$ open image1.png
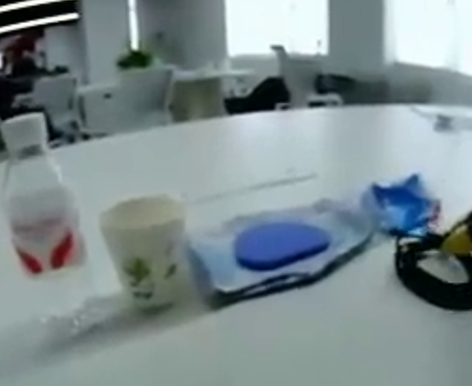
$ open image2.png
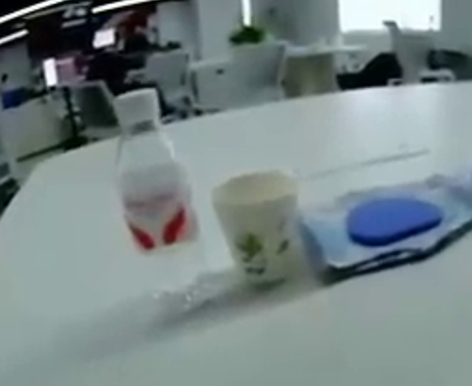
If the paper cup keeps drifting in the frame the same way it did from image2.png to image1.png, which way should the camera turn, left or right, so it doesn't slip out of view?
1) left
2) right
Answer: 1) left
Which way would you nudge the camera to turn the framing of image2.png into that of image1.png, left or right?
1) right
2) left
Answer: 1) right
